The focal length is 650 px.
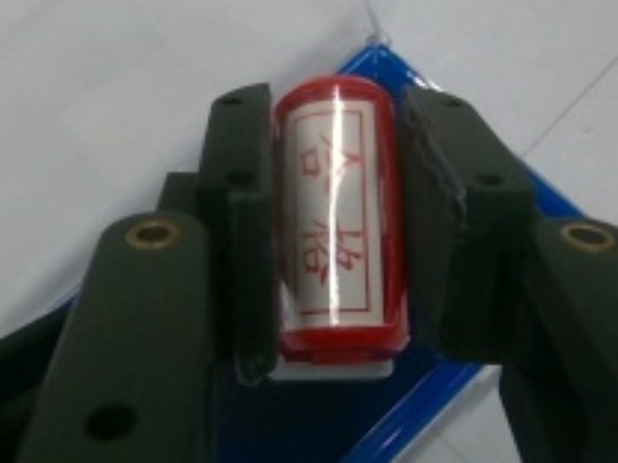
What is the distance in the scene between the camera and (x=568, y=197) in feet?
0.599

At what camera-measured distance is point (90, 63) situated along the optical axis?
0.674 feet

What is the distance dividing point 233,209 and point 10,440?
0.120 feet

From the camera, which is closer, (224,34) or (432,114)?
(432,114)

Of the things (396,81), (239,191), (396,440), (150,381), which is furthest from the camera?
(396,81)

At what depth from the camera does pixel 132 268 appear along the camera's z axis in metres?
0.073

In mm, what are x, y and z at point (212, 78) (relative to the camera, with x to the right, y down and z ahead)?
(-31, -49, 201)

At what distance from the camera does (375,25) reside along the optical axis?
0.203 m

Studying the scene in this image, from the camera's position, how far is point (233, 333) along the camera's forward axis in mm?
90

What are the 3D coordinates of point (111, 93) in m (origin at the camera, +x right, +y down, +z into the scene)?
(-0.063, -0.044, 0.202)

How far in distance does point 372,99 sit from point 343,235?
25 mm

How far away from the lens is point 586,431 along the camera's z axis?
0.219ft

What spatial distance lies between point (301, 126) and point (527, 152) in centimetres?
10.3

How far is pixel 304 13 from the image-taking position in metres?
0.207

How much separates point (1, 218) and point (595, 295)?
0.172 meters

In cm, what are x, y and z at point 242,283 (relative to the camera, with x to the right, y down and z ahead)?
(-0.9, 0.7, 8.7)

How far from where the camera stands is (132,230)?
0.264ft

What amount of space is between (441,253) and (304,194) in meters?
0.026

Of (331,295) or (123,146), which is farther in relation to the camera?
(123,146)

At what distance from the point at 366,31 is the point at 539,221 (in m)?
0.136

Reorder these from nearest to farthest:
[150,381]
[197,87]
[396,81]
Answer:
[150,381]
[396,81]
[197,87]

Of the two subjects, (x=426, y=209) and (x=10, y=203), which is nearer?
(x=426, y=209)

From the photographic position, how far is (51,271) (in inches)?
7.26
